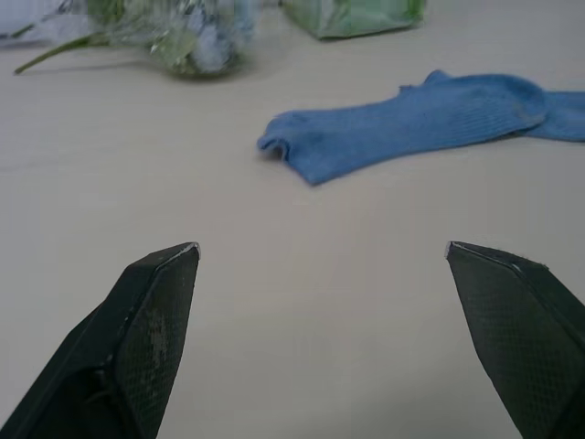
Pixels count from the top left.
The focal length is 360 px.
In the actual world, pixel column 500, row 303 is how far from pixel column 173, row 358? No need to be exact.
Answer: ~7 cm
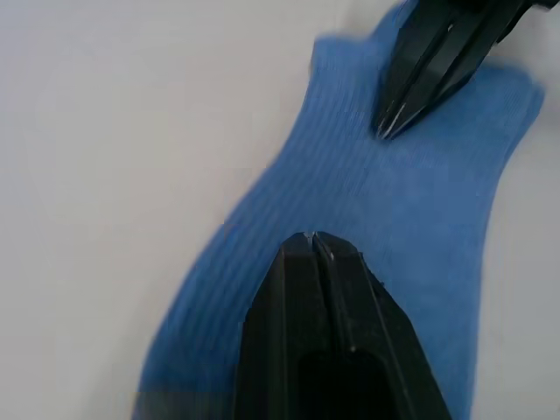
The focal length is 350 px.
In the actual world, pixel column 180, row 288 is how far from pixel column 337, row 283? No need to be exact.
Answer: ~5 cm
